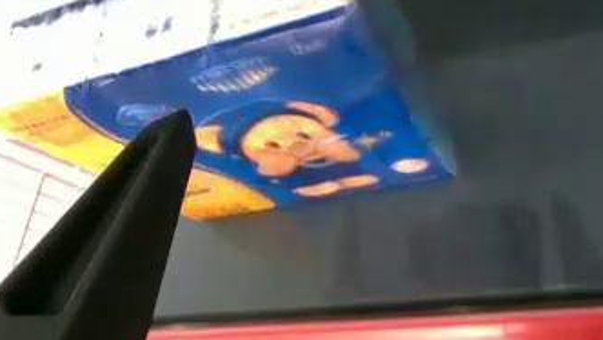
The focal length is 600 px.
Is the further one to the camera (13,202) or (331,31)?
(13,202)

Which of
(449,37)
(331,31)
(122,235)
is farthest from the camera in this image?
(449,37)

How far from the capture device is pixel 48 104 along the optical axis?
23.9cm

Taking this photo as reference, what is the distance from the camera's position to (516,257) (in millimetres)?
275

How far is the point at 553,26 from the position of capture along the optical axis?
1.092 ft

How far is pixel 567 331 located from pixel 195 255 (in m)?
0.207

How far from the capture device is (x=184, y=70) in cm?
21.8

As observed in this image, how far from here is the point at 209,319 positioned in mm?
334

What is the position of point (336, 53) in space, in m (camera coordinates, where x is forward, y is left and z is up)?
(0.206, -0.012, 0.040)

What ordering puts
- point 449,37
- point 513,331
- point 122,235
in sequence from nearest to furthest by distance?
point 122,235 < point 513,331 < point 449,37

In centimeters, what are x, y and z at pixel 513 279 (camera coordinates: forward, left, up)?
(27.0, -9.9, -5.2)

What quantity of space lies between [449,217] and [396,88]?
98 mm

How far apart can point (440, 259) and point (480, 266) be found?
20 mm

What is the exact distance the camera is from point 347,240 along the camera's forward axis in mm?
316

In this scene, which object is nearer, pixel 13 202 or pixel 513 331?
pixel 513 331

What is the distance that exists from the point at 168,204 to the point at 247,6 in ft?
0.363

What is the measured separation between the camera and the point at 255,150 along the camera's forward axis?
10.62 inches

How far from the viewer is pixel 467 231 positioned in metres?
0.291

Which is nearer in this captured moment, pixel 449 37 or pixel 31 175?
pixel 449 37

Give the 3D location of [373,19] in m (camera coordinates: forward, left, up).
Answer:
(0.207, -0.025, 0.053)

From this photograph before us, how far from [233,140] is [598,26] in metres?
0.221

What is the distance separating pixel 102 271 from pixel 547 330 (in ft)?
0.760

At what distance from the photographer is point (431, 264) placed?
291mm
